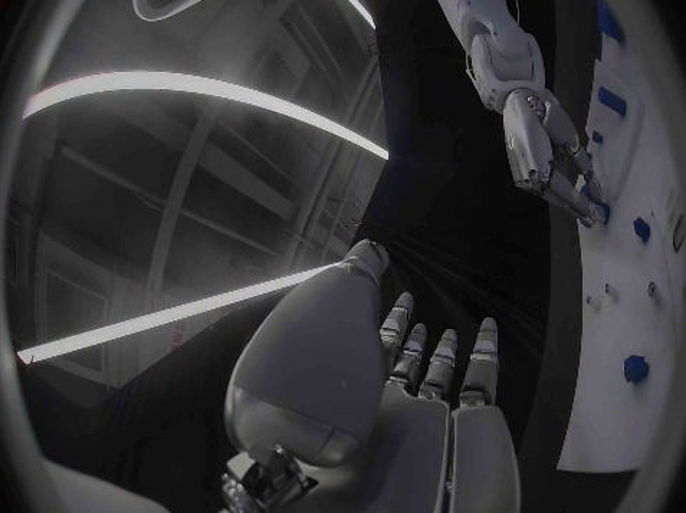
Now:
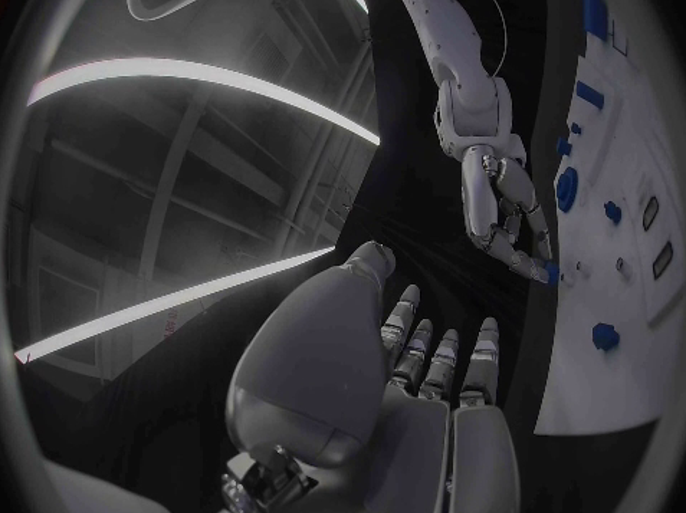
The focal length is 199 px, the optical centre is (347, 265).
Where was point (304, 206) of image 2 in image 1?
[312, 220]
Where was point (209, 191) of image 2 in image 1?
[218, 205]
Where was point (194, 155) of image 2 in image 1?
[204, 169]
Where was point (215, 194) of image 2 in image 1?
[224, 208]
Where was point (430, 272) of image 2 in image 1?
[440, 287]
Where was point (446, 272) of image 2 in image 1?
[457, 287]
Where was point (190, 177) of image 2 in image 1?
[200, 190]
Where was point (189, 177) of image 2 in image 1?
[198, 190]
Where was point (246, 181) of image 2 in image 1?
[255, 196]
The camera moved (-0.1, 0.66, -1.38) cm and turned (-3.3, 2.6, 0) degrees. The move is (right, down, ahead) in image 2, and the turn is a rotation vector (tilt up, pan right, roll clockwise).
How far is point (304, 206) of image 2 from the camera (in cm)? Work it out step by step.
Match in image 1: (312, 220)
Lens distortion: too large to triangulate
Depth ≈ 264.0 cm
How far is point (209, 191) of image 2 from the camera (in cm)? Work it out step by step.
Match in image 1: (218, 205)
Lens distortion: too large to triangulate
Depth ≈ 180.1 cm
